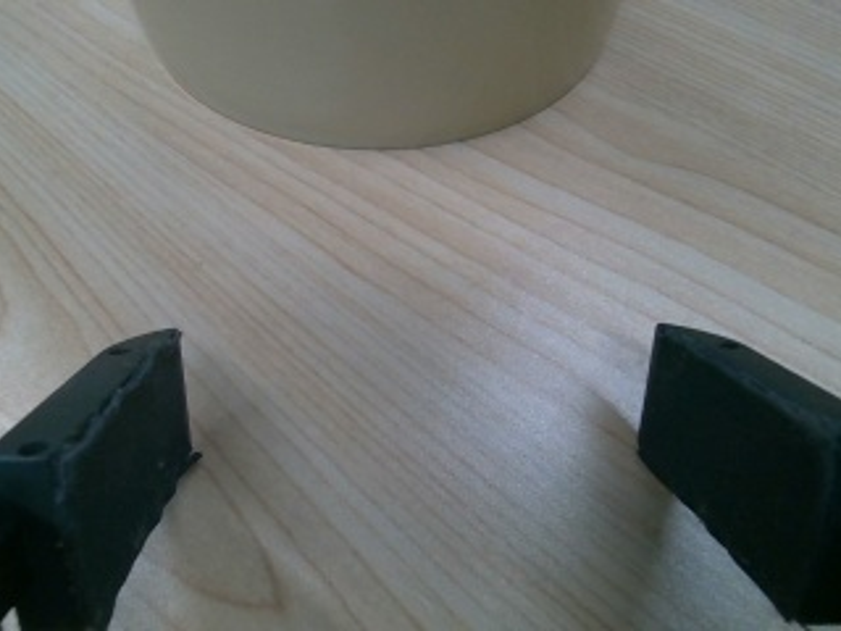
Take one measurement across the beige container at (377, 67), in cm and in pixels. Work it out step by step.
Real span ≈ 10.4 cm
Edge pixels: (172, 74), (584, 74)
Span in pixels = 584 − 172 = 412 px
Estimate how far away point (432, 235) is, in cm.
12.4
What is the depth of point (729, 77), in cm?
14.9
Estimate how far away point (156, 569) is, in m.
0.092
